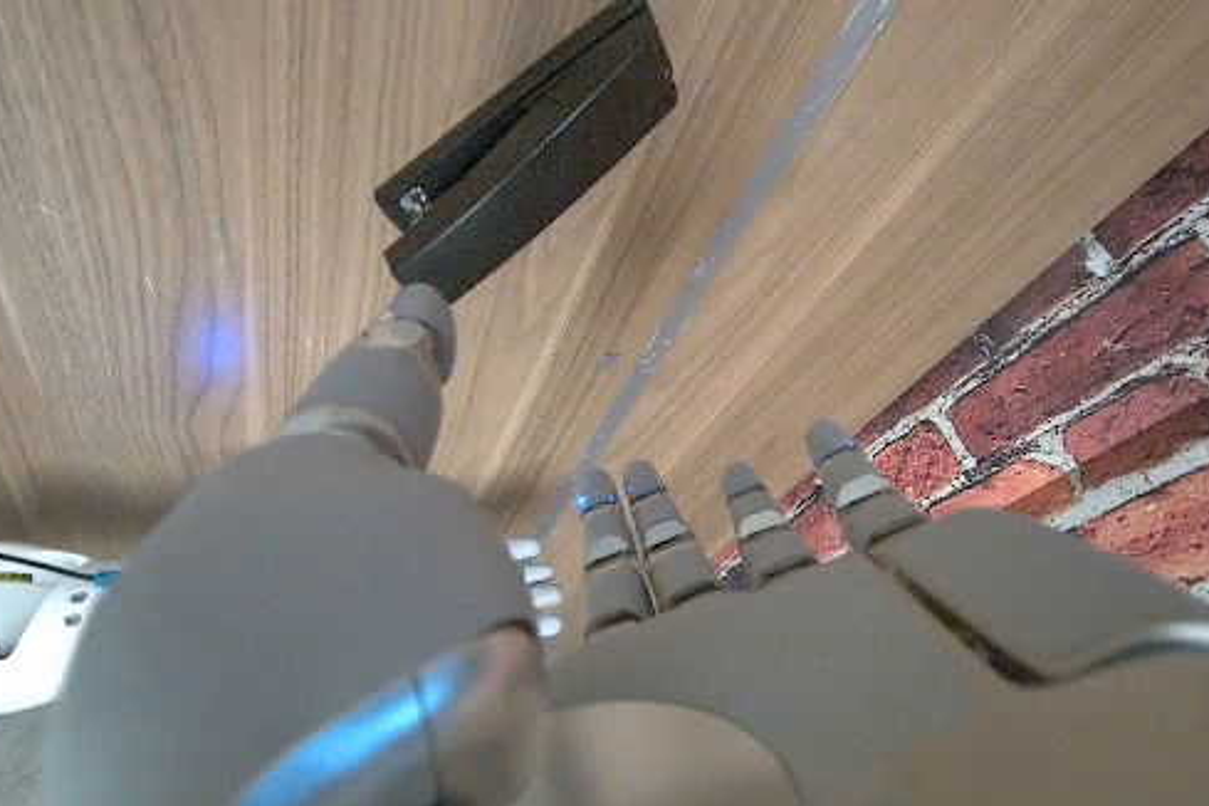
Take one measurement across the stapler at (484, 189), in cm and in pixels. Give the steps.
Actual span ≈ 14.4 cm
Edges: (388, 268), (663, 46)
Span in the image = sqrt((663 - 388)^2 + (268 - 46)^2) = 353 px
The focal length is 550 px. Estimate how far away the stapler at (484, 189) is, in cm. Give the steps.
Depth = focal length * actual span / span in the image = 550 * 14.4 / 353 = 22.4 cm
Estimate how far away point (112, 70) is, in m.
0.223
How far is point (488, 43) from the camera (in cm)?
24.1
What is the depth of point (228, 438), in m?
0.397
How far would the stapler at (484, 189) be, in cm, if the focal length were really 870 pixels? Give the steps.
Depth = focal length * actual span / span in the image = 870 * 14.4 / 353 = 35.5 cm
